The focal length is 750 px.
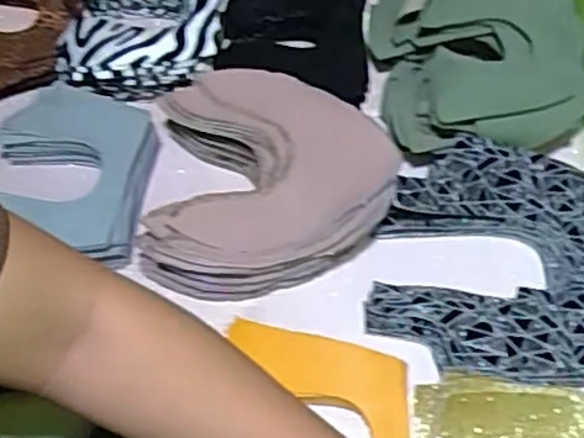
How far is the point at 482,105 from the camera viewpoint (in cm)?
59.2

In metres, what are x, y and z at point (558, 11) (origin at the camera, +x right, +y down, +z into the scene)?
(0.229, -0.178, 0.647)

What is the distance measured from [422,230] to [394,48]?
6.93 inches

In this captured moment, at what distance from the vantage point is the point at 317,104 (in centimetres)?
59.8

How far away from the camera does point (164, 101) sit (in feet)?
1.945

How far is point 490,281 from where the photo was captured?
0.613 m

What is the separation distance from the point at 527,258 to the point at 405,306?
0.131m

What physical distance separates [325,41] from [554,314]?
1.027 ft

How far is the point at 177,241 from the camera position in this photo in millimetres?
534

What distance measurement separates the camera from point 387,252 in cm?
60.7

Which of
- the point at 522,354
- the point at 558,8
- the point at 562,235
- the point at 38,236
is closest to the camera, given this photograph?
the point at 38,236

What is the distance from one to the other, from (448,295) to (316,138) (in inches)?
6.12

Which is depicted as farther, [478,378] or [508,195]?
[508,195]

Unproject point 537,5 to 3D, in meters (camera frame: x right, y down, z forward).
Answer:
(0.210, -0.183, 0.643)

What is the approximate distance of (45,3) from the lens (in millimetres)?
660

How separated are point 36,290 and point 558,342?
1.212ft

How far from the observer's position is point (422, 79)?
0.605 metres

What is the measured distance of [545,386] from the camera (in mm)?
533

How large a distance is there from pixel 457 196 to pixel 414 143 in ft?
0.197

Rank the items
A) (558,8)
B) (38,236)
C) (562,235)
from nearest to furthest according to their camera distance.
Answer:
(38,236) < (562,235) < (558,8)

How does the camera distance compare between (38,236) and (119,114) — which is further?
(119,114)

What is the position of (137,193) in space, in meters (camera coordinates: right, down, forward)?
(-0.120, -0.020, 0.572)

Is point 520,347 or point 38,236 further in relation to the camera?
point 520,347
